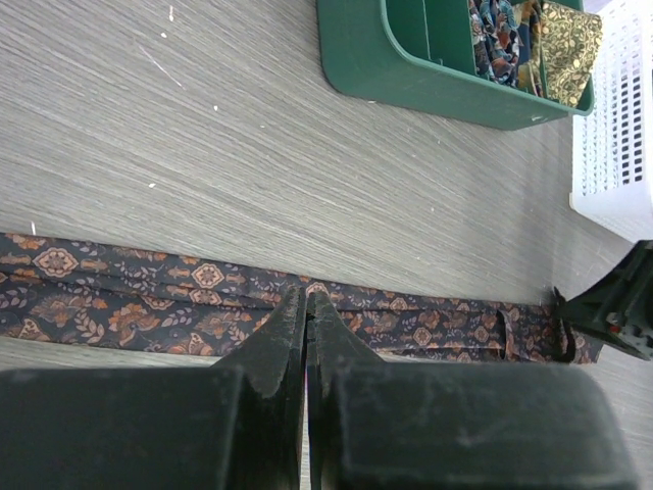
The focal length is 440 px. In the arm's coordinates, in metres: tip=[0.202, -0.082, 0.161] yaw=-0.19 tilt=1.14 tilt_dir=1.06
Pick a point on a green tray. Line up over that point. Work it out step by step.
Green tray: pixel (397, 53)
Where the gripper would land: (166, 309)
Error right in the image: about 0.114 m
Error up in the image: about 0.169 m
Image right, in the arm's axes = (cos(yaw), sin(yaw)) = (cos(-0.19), sin(-0.19)) = (0.982, -0.189)
Image up, in the arm's axes = (-sin(yaw), cos(yaw)) = (0.189, 0.982)
Move = error right * image right + error up * image up = 0.114 * (0.982, -0.189) + 0.169 * (0.189, 0.982) = (0.144, 0.144) m
New position = tip + move = (0.202, -0.082) + (0.144, 0.144) = (0.346, 0.062) m
Distance to move = sqrt(0.144^2 + 0.144^2) = 0.204 m
Already lined up (within 0.02 m)? 0.204 >= 0.02, so no
